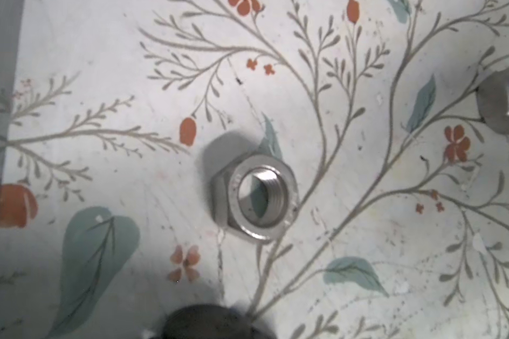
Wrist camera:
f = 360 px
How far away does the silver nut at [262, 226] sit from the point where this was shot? 107 millimeters
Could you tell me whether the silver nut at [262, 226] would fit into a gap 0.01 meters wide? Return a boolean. False
